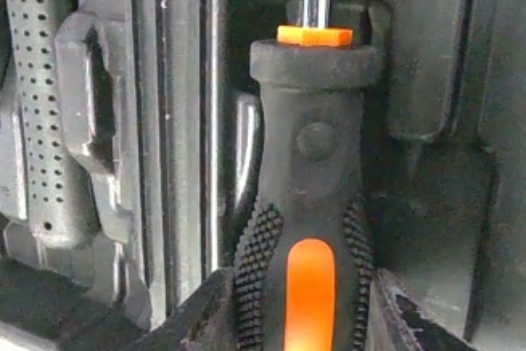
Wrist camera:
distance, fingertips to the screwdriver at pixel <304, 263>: 21 mm
